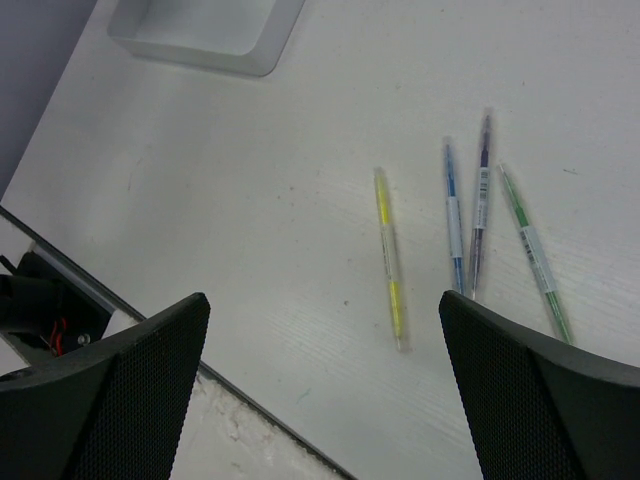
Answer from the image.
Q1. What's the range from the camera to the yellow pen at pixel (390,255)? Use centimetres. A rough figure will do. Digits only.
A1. 32

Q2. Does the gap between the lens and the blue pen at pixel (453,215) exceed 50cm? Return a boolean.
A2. false

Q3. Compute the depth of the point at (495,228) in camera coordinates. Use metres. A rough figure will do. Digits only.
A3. 0.29

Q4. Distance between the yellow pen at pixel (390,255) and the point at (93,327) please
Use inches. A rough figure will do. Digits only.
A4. 13

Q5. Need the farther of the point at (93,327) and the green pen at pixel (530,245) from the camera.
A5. point at (93,327)

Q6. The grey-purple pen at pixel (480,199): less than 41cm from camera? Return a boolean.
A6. true

